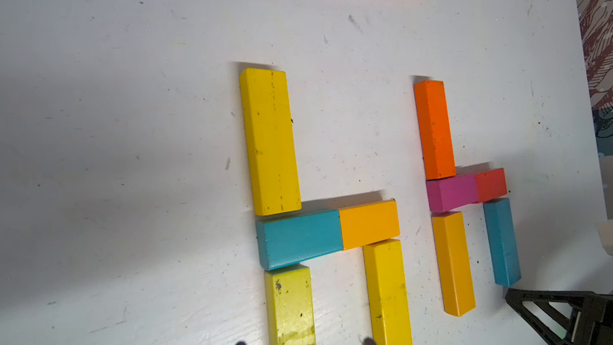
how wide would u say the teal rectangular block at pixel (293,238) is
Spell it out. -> three centimetres
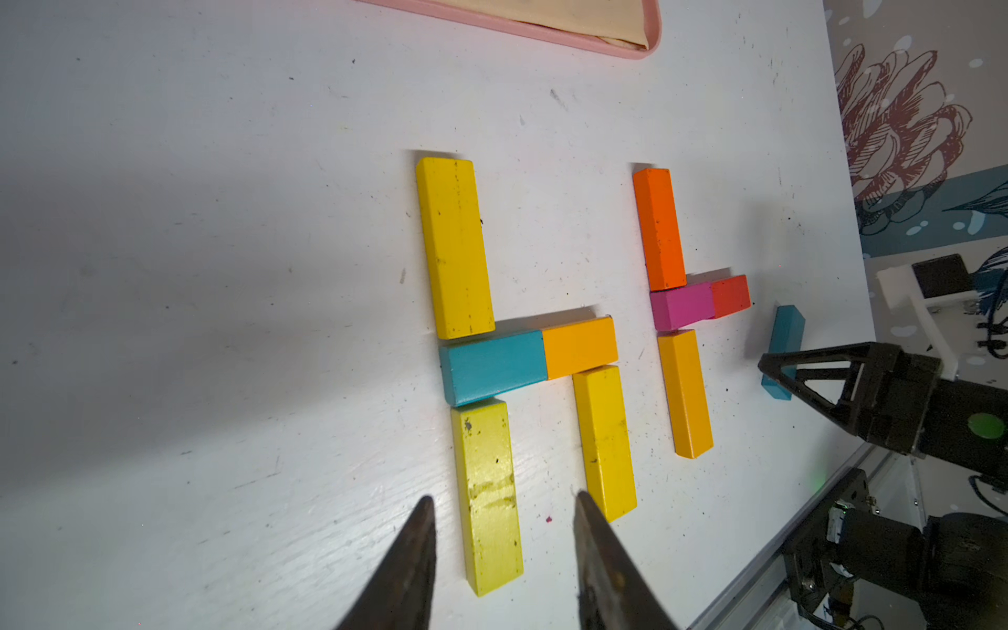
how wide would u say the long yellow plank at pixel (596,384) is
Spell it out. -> three centimetres
